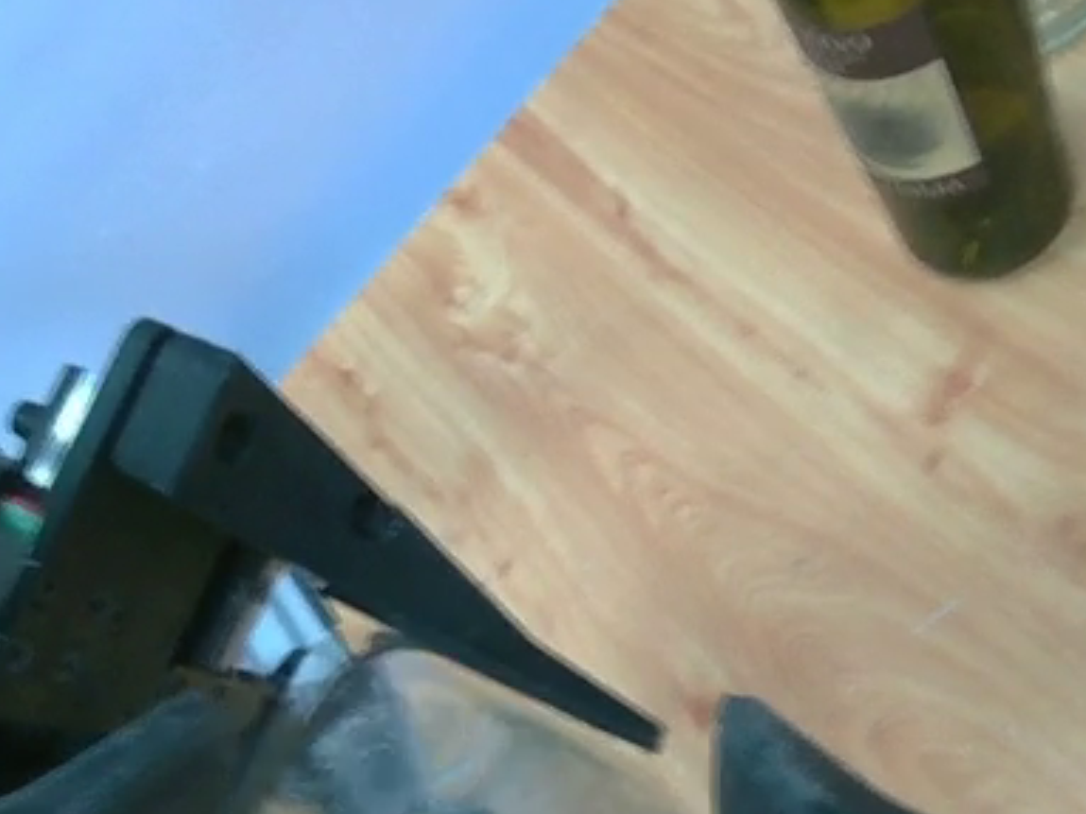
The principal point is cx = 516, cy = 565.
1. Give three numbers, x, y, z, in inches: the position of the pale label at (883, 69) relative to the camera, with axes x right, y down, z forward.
[4.7, -6.4, 15.6]
